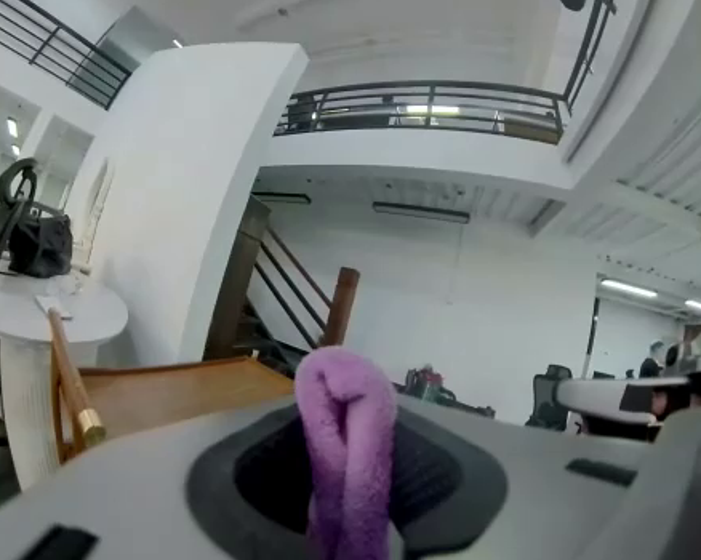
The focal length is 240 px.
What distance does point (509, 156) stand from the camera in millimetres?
1772

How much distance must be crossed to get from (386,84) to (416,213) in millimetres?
1694

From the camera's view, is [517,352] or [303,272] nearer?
[303,272]

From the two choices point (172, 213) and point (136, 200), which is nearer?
point (172, 213)

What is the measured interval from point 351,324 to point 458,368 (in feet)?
4.979

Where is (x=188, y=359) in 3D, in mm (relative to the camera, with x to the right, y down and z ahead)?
(-535, 265, 683)

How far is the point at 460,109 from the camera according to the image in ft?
7.065

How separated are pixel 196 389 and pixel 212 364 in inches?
7.32

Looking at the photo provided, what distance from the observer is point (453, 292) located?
296.9cm

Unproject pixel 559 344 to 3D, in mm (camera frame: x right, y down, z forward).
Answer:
(2635, 820, 2477)

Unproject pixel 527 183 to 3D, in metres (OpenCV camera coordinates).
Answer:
(1.505, -0.813, 1.720)

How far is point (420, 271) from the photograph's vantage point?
123.30 inches

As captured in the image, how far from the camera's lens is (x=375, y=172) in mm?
2284

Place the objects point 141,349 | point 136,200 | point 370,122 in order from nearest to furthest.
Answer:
point 141,349, point 136,200, point 370,122

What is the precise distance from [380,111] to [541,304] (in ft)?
10.194

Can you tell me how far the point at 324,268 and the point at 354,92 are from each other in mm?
2493

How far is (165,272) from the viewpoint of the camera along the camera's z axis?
0.743 meters

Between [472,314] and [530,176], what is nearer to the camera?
[530,176]

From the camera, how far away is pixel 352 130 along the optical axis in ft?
7.615

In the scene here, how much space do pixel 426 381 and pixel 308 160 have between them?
9.078 ft

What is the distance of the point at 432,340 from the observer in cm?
295.6

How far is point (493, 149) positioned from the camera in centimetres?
182.6

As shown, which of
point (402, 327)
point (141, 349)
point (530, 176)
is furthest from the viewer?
point (402, 327)
